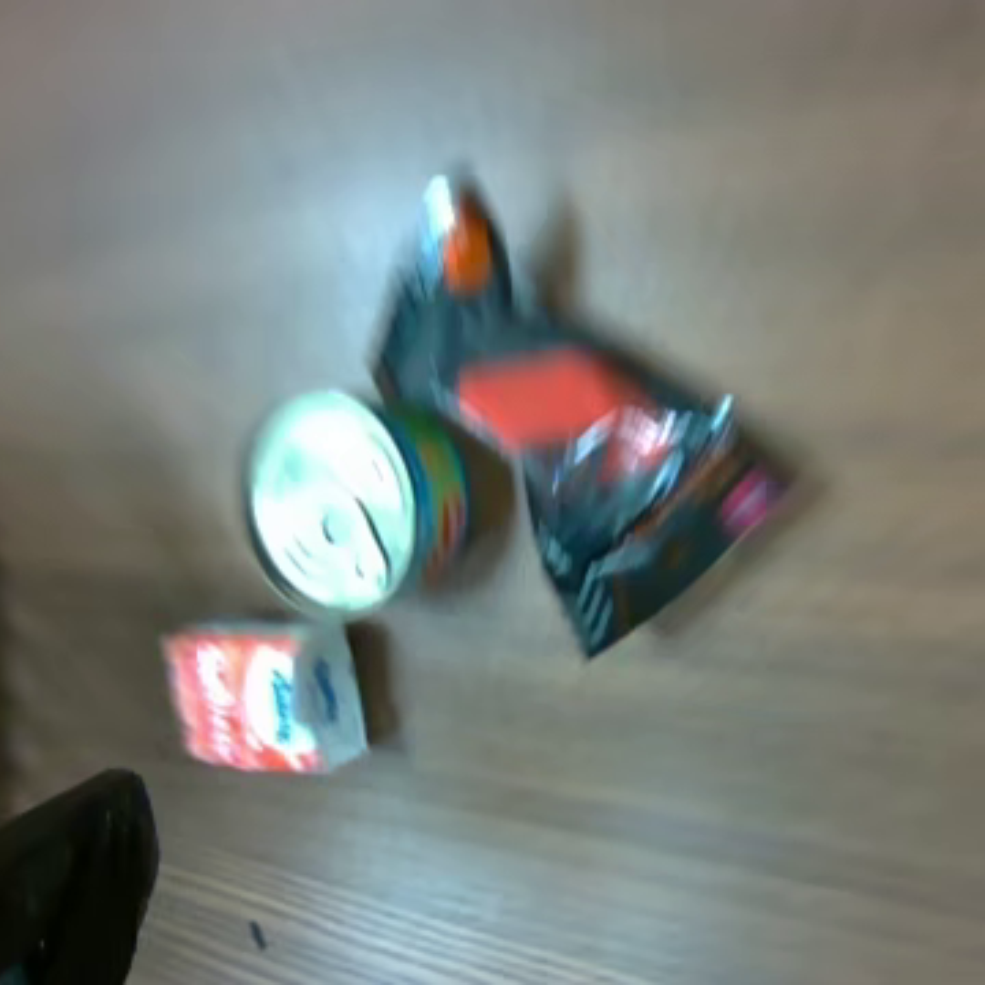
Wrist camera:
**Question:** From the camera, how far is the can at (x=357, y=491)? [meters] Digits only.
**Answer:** 0.284

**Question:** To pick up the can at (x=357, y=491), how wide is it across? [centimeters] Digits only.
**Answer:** 7.7

